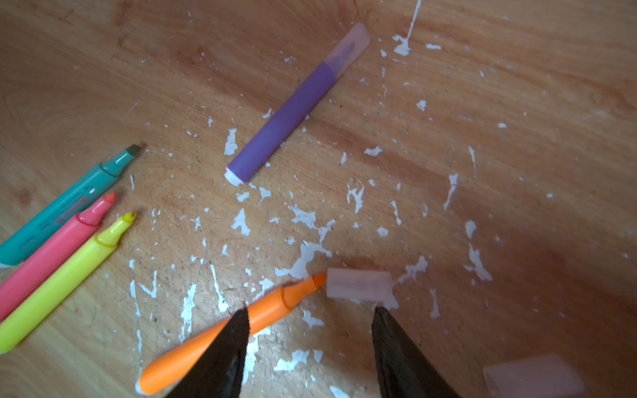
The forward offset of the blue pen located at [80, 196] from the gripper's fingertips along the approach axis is 80 mm.
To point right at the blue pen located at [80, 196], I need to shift 162 mm left and 14 mm up.
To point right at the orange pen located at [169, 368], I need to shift 80 mm left and 54 mm down.
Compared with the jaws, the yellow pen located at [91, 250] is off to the left.
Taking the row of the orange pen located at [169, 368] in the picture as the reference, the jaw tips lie above it.
